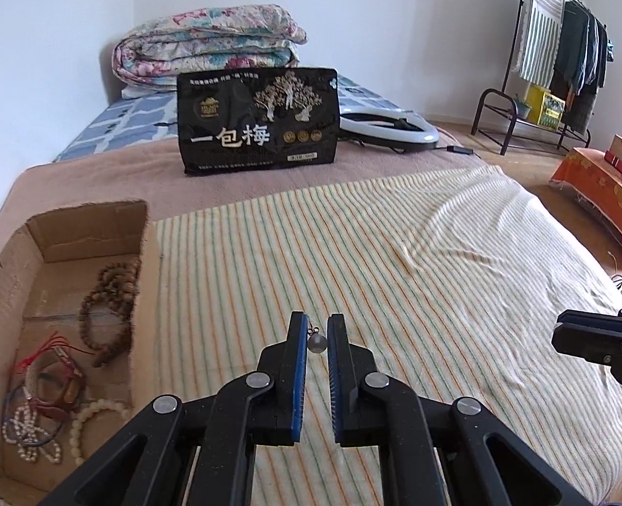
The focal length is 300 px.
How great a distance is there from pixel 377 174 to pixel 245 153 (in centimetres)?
19.9

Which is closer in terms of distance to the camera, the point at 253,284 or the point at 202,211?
the point at 253,284

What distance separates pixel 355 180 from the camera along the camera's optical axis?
0.421 metres

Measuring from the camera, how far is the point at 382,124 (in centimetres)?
59.1

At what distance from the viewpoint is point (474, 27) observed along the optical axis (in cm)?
139.3

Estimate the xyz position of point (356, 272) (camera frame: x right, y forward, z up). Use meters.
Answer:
(0.043, 0.281, -0.019)

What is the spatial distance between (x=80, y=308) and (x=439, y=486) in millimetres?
287

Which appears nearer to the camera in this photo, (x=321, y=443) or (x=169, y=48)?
(x=321, y=443)

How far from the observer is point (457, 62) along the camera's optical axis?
158.0 centimetres

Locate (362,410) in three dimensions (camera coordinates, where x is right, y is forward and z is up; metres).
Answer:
(0.014, 0.072, -0.043)

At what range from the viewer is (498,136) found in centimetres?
177.3

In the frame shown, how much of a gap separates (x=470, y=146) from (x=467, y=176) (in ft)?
4.677

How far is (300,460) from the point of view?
6.16 inches

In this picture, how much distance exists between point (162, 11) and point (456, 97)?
1.973 m

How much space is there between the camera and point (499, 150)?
161.3cm

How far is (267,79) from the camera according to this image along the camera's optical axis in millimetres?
363

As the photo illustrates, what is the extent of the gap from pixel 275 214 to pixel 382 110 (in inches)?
19.56

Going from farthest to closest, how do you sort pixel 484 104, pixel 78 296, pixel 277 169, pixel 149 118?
pixel 484 104
pixel 149 118
pixel 277 169
pixel 78 296

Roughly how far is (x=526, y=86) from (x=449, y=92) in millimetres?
648

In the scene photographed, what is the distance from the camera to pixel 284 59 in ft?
3.216

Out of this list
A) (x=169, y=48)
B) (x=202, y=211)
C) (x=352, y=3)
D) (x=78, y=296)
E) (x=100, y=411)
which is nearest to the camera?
(x=100, y=411)

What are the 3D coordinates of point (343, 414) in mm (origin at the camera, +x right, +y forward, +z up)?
(9, 71, -43)

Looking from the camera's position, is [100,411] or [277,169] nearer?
[100,411]
